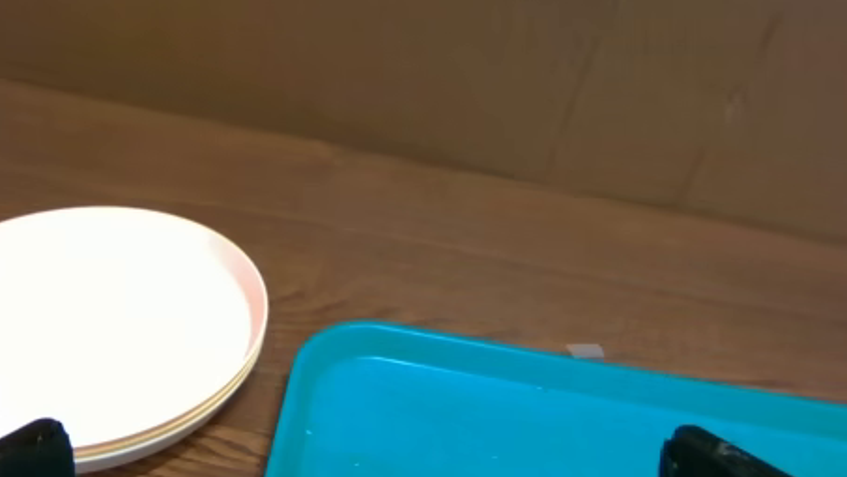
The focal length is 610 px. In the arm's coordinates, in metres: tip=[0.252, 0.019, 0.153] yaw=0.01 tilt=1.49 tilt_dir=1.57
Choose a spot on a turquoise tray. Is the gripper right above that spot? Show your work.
Turquoise tray: at (466, 453)
Where the gripper would land: below the picture
Offset right in the picture: about 0.081 m
Offset up in the picture: about 0.141 m
Picture right, in the arm's axes = (cos(yaw), sin(yaw)) = (cos(0.01), sin(0.01)) = (1.000, 0.010)
Picture up, in the arm's axes = (-sin(yaw), cos(yaw)) = (-0.010, 1.000)
Move = offset right * picture right + offset up * picture up = 0.081 * (1.000, 0.010) + 0.141 * (-0.010, 1.000) = (0.080, 0.142) m
New position = tip + move = (0.252, 0.019) + (0.080, 0.142) = (0.332, 0.161) m
Distance to move = sqrt(0.080^2 + 0.142^2) = 0.163 m
Lined up (within 0.02 m)? 0.163 >= 0.02, so no
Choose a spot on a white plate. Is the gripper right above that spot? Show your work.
White plate: at (75, 318)
Where the gripper would land: below the picture
Offset right in the picture: about -0.136 m
Offset up in the picture: about 0.204 m
Picture right, in the arm's axes = (cos(yaw), sin(yaw)) = (cos(0.01), sin(0.01)) = (1.000, 0.010)
Picture up, in the arm's axes = (-sin(yaw), cos(yaw)) = (-0.010, 1.000)
Move = offset right * picture right + offset up * picture up = -0.136 * (1.000, 0.010) + 0.204 * (-0.010, 1.000) = (-0.138, 0.203) m
New position = tip + move = (0.252, 0.019) + (-0.138, 0.203) = (0.114, 0.222) m
Distance to move = sqrt((-0.138)^2 + 0.203^2) = 0.245 m
Lined up (within 0.02 m)? 0.245 >= 0.02, so no
